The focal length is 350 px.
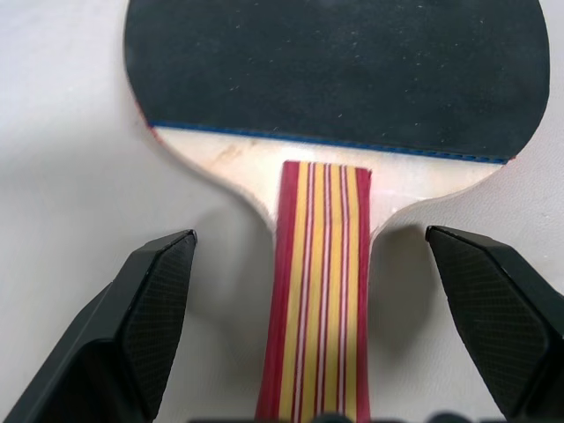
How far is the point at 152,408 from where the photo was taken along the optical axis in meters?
0.07

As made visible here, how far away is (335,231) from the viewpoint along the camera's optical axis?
0.09 m

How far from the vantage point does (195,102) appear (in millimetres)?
104

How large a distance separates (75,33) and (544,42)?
6.65 inches

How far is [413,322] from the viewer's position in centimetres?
10.2

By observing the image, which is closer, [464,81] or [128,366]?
[128,366]

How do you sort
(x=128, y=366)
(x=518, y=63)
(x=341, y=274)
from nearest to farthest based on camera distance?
(x=128, y=366), (x=341, y=274), (x=518, y=63)

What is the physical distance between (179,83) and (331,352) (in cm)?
9.1

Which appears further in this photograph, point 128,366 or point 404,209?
point 404,209

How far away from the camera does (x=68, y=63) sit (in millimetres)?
121

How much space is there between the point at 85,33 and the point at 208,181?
73 mm

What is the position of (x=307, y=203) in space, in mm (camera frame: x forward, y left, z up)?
(91, -8, 2)

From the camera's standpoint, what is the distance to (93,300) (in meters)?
0.07

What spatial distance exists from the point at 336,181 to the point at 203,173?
3.9 cm

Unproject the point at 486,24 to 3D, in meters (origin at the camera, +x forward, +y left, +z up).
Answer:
(0.119, -0.073, 0.065)

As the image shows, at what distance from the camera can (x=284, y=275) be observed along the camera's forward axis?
0.08m

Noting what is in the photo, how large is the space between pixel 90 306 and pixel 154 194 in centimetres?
5.3

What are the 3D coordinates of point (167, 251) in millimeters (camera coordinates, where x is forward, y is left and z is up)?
(80, 25, -9)

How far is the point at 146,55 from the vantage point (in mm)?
112

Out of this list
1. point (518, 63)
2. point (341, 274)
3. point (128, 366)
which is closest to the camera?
point (128, 366)

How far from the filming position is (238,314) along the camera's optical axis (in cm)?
10.0

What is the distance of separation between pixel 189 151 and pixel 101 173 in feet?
0.11
